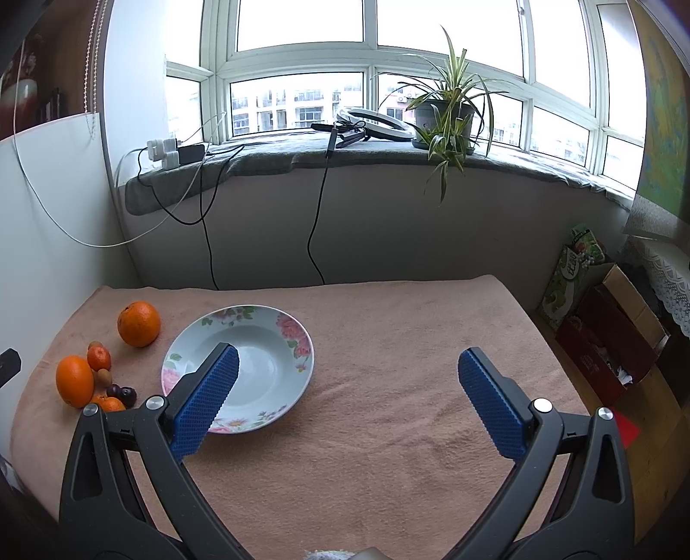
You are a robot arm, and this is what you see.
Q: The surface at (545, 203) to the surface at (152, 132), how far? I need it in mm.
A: 1097 mm.
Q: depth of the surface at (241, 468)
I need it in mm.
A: 176 mm.
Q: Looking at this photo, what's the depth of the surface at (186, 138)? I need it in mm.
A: 853 mm.
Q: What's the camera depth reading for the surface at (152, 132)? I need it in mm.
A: 544 mm.
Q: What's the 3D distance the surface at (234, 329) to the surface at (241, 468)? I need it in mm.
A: 179 mm.
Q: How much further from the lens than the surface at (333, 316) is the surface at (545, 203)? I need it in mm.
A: 153 mm.
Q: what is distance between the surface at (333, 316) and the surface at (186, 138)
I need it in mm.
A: 1020 mm.
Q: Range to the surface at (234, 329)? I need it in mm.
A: 314 mm.
